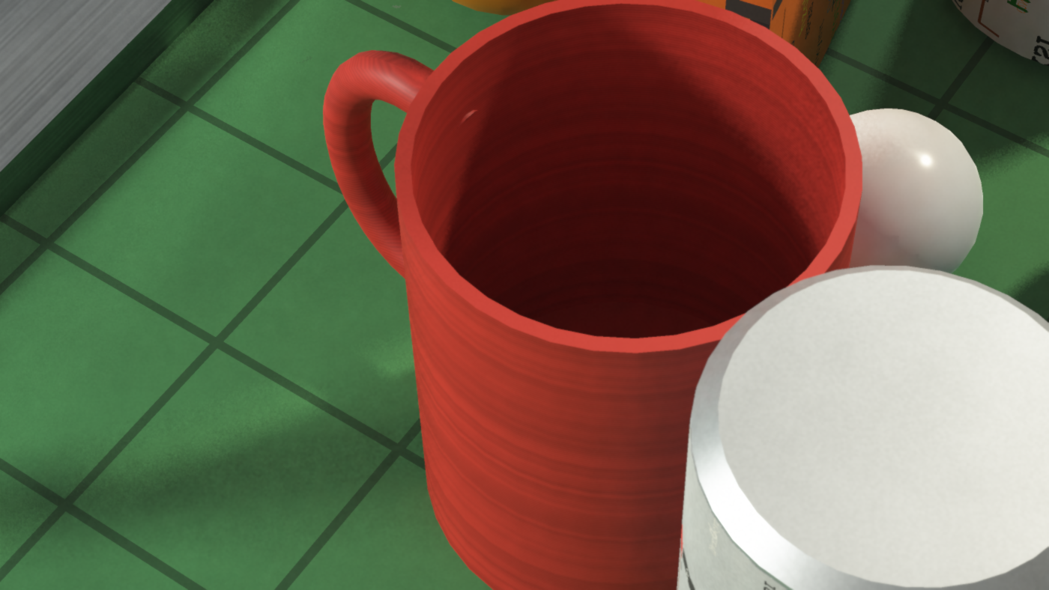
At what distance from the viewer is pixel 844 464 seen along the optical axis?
0.326 meters

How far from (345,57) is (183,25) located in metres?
0.043

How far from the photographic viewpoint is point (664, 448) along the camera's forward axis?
0.390 metres

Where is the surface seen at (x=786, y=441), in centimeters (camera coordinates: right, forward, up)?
(4.0, 32.9, -2.2)

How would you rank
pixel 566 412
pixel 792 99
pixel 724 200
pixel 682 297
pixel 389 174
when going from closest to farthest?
1. pixel 566 412
2. pixel 792 99
3. pixel 724 200
4. pixel 682 297
5. pixel 389 174

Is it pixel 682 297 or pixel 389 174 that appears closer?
pixel 682 297

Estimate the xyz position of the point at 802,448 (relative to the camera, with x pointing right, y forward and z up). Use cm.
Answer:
(4.2, 32.8, -2.3)

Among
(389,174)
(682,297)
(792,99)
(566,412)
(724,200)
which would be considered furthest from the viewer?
(389,174)

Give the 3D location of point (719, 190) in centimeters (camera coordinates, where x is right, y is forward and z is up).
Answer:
(4.1, 44.9, 2.2)

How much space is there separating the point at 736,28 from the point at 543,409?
3.30 inches

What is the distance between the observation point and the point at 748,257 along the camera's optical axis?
459 mm

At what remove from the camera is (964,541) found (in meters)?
0.318

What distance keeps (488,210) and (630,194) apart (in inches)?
1.30

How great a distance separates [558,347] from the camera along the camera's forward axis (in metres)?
0.367

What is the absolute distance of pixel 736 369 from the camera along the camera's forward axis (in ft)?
1.106

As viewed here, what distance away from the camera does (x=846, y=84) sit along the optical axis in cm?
53.4

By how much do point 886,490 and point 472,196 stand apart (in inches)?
5.55

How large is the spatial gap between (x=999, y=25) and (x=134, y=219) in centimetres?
21.6

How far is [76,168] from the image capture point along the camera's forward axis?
523 mm

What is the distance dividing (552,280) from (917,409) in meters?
0.159

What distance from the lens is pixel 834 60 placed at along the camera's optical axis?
0.539 m

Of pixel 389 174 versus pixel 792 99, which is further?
pixel 389 174
